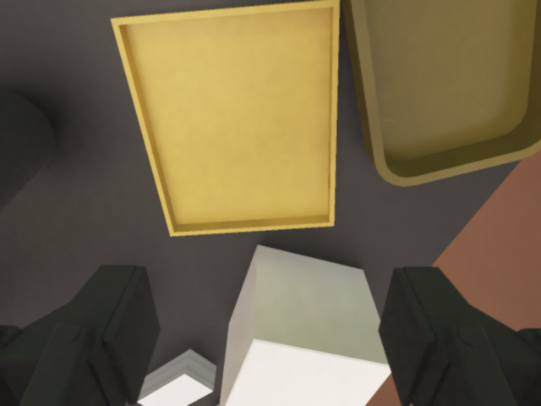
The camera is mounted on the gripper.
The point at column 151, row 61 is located 0.138 metres from the end effector's fingertips.
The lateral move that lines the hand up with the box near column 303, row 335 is 0.017 metres to the right.
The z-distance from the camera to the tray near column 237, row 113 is 0.187 metres.
